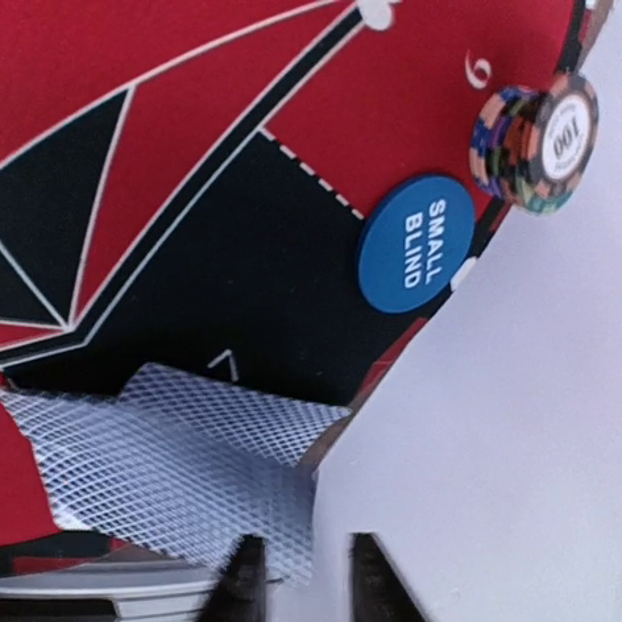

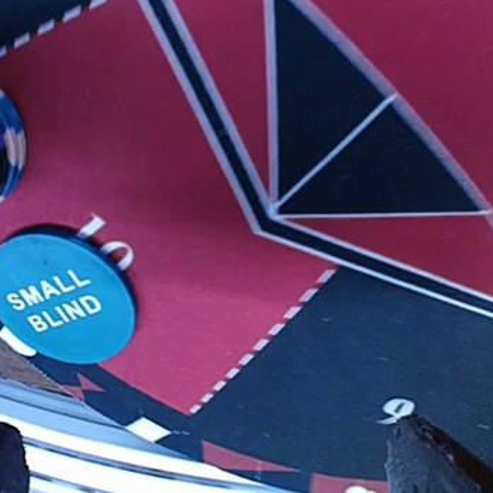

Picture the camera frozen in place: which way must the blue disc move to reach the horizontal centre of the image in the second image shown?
Right.
